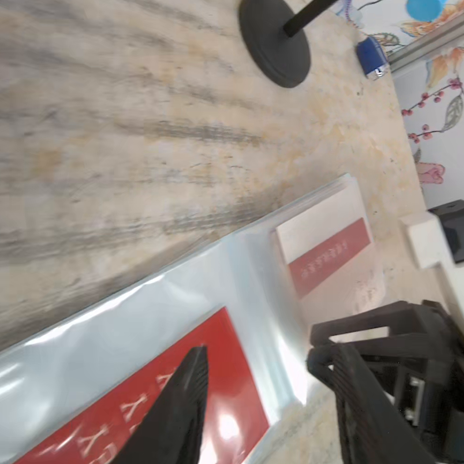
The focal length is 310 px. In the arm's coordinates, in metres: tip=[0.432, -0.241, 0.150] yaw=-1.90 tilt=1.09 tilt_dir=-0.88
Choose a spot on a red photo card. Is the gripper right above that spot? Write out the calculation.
Red photo card: pixel (83, 445)
Where the gripper would land: (109, 345)
Offset right in the picture ≈ -0.004 m
Offset up in the picture ≈ -0.044 m
Picture right, in the arm's axes = (cos(yaw), sin(yaw)) = (cos(-1.90), sin(-1.90)) = (-0.323, -0.946)
Picture up, in the arm's axes = (-sin(yaw), cos(yaw)) = (0.946, -0.323)
Move = offset right × picture right + offset up × picture up = -0.004 × (-0.323, -0.946) + (-0.044) × (0.946, -0.323) = (-0.040, 0.018) m
Target = tip + move = (0.432, -0.241) + (-0.040, 0.018) = (0.392, -0.223) m
Length of the move = √((-0.040)² + 0.018²) = 0.044 m
Lined up (within 0.02 m)? 0.044 ≥ 0.02, so no
